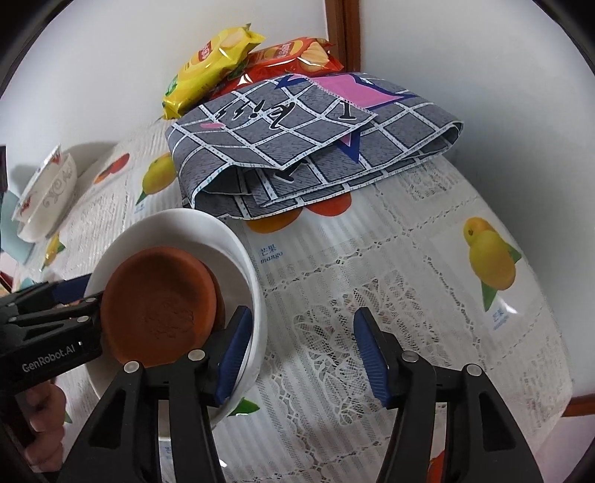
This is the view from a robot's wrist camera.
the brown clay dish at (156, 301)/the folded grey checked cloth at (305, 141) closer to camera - The brown clay dish.
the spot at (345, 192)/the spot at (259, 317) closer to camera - The spot at (259, 317).
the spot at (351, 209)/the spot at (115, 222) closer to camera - The spot at (351, 209).
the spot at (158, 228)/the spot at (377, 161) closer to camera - The spot at (158, 228).
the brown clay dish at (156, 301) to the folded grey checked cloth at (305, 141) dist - 154 mm.
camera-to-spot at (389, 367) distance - 69 mm.
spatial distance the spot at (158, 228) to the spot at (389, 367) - 137 mm.
